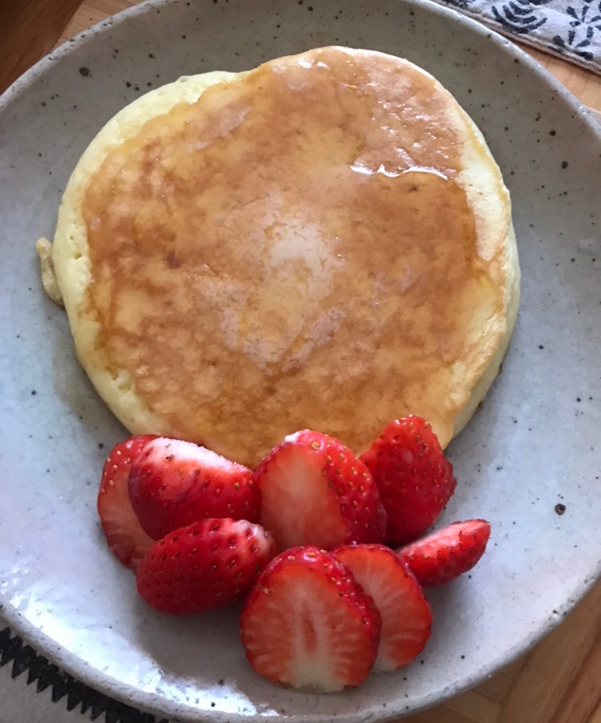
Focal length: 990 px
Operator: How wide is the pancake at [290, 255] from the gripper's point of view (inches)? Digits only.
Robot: 5.2
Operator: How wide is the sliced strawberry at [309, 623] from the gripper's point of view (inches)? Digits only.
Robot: 1.4
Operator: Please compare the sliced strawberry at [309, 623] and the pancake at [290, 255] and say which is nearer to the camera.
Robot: sliced strawberry
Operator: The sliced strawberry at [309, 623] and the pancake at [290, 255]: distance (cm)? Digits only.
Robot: 10.1
